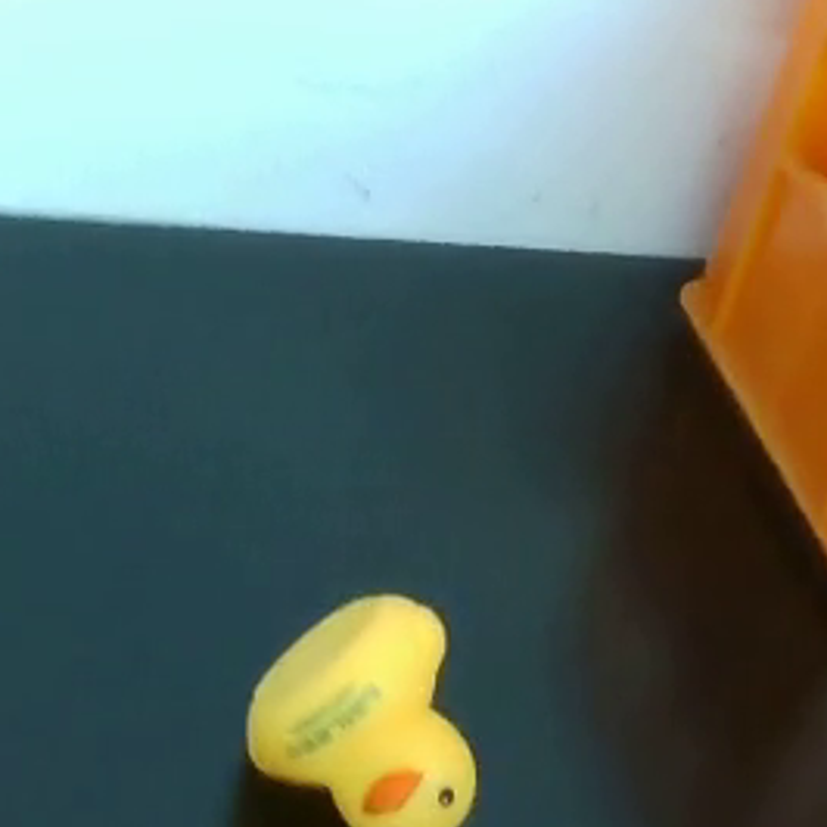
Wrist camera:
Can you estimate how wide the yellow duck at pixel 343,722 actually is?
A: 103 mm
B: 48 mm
B
